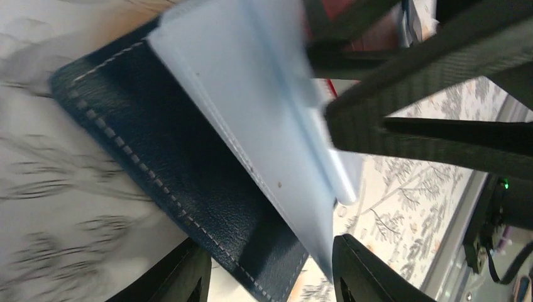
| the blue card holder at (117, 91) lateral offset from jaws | Left: 3.9 centimeters |
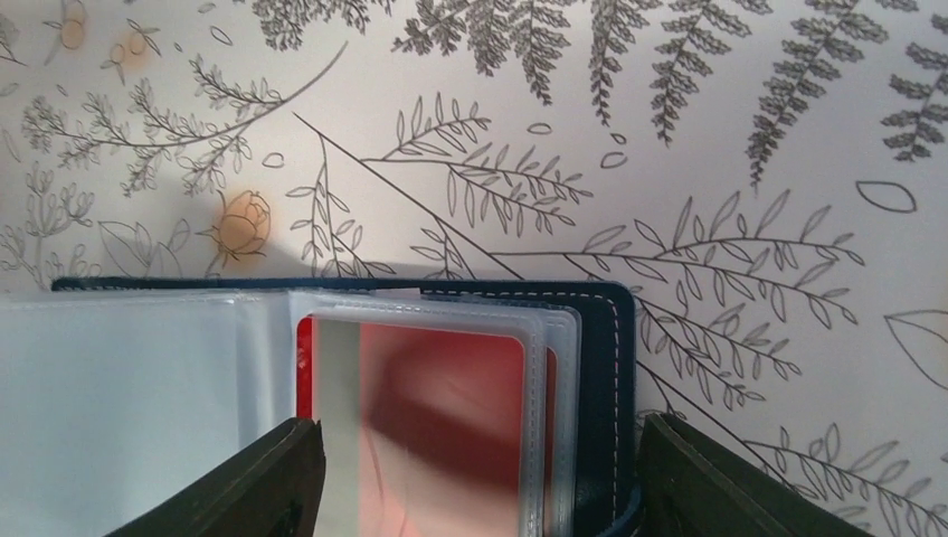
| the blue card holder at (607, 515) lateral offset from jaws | Right: 2.5 centimeters |
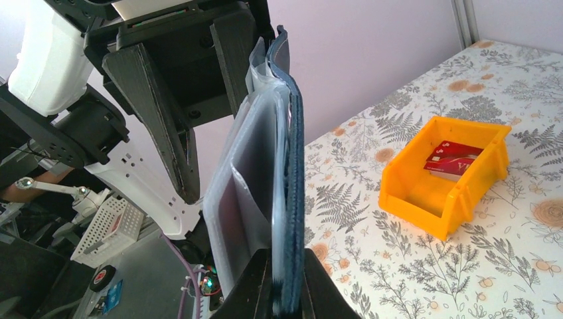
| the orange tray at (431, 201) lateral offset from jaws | Right: 23.2 centimeters |
